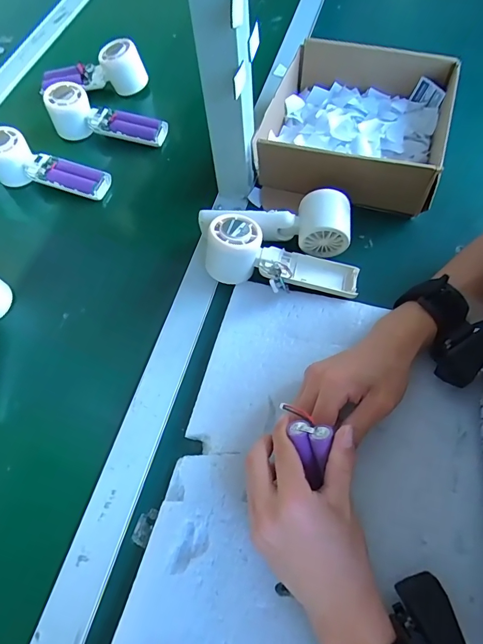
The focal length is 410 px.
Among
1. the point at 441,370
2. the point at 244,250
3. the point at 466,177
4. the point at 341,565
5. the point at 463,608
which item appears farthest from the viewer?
the point at 466,177

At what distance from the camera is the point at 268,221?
0.447 metres

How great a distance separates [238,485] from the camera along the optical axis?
0.356m

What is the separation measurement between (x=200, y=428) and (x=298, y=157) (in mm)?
311

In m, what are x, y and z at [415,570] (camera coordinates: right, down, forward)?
(0.134, 0.191, 0.314)

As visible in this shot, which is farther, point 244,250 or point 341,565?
point 244,250

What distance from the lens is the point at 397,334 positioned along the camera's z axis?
1.165 feet

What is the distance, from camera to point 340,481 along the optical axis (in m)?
0.283

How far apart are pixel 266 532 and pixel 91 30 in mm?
893

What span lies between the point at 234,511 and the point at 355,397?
141 mm

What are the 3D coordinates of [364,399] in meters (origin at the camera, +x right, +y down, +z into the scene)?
(0.098, 0.062, 0.327)

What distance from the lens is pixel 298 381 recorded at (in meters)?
0.393

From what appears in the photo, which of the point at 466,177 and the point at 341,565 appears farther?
the point at 466,177

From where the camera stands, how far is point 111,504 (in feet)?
1.190

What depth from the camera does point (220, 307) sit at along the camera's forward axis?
0.437 meters

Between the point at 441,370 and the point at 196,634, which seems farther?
the point at 441,370

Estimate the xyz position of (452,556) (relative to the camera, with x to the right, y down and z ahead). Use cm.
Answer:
(16.3, 18.1, 31.6)

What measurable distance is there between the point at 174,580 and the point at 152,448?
109 millimetres

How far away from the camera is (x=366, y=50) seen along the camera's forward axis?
53.5 centimetres

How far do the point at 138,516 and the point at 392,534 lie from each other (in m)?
0.214

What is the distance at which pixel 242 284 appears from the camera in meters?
0.447

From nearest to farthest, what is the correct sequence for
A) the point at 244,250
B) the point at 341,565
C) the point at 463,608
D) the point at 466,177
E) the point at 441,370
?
1. the point at 341,565
2. the point at 463,608
3. the point at 441,370
4. the point at 244,250
5. the point at 466,177

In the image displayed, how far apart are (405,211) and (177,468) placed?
1.244ft
